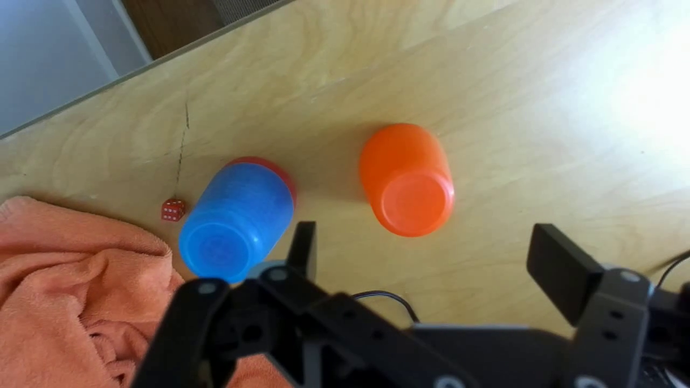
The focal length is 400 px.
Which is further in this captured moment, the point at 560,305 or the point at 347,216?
the point at 347,216

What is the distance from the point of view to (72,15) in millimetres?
850

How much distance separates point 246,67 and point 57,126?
0.581 ft

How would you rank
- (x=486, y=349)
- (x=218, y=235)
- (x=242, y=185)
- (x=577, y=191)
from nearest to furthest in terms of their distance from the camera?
(x=486, y=349), (x=218, y=235), (x=242, y=185), (x=577, y=191)

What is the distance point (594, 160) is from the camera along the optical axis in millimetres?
344

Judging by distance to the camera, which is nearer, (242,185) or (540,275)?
(540,275)

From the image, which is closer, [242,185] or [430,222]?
[430,222]

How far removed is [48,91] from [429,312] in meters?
0.767

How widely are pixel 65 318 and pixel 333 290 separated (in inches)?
9.13

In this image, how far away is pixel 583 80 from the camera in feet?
1.049

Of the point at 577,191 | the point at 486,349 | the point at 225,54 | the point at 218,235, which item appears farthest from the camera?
the point at 577,191

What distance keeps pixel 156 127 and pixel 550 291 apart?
0.325 meters

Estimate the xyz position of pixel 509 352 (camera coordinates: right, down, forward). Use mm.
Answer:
(36, 35, 88)

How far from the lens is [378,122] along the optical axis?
33.6 centimetres

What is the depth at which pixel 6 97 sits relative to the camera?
25.04 inches

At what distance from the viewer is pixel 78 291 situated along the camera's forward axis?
1.169ft

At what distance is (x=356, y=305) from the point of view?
9.4 centimetres

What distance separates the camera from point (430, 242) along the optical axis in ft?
1.238

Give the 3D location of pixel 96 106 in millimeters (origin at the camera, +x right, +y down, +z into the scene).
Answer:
(-214, -76, 337)

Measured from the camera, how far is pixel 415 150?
0.276 m

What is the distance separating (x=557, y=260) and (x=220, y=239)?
0.204 meters

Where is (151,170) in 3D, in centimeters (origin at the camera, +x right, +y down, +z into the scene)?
(-17.7, -2.3, 35.7)

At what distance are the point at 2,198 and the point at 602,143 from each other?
543 mm
